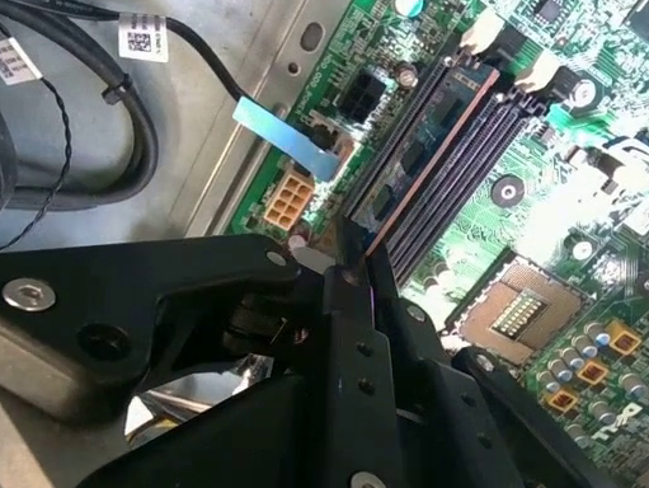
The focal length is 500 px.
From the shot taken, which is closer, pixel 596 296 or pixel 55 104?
pixel 55 104

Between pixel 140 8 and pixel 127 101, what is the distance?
30mm

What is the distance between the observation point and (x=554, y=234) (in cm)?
18.7

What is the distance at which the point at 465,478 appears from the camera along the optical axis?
7.0cm

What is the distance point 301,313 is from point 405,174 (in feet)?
0.254

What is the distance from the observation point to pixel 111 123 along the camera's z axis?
0.599 feet

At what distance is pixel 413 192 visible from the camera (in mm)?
169

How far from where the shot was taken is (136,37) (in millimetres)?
145

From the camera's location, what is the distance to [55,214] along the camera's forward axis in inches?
7.71

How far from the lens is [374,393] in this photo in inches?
3.18

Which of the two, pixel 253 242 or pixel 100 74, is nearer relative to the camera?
pixel 253 242

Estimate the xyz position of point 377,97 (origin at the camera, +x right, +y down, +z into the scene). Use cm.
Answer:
(1.7, -4.5, 15.7)

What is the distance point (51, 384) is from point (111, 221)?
146mm

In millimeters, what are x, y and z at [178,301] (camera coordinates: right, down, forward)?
(-26, 10, 88)

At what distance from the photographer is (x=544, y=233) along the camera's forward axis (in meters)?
0.187

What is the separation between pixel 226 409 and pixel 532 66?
12.7 cm

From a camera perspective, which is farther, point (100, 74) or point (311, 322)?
point (100, 74)

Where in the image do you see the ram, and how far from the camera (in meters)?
[428,153], 0.167 meters
